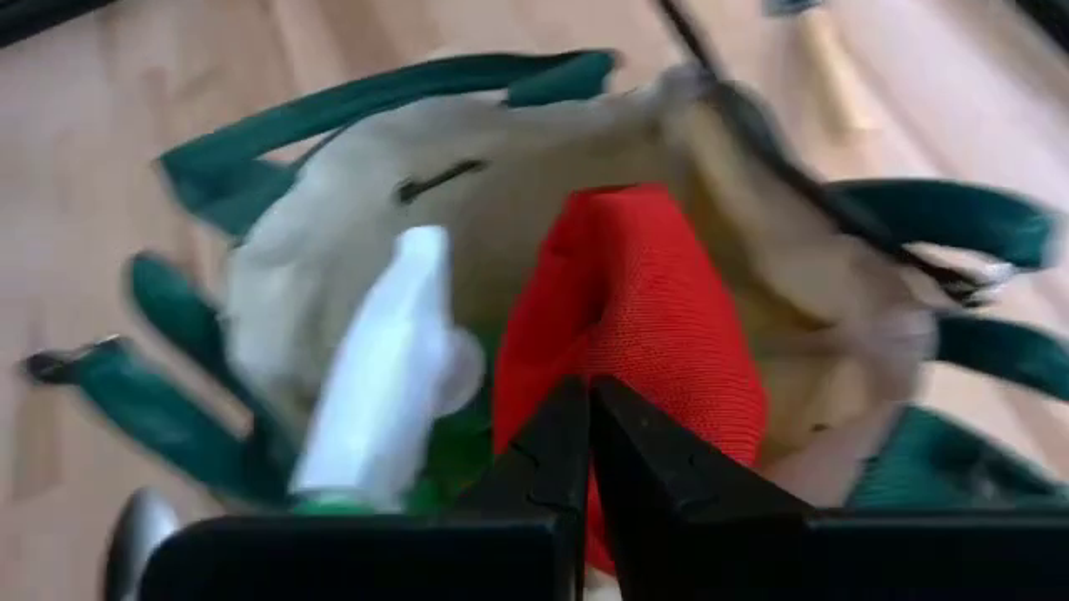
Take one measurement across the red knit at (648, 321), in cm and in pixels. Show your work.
True size ≈ 5.7 cm
Edge pixels: (512, 315), (739, 326)
Apparent size = √((739 − 512)² + (326 − 315)²) = 227 px
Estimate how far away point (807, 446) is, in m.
0.132
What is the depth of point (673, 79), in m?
0.151
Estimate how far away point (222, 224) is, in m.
0.147
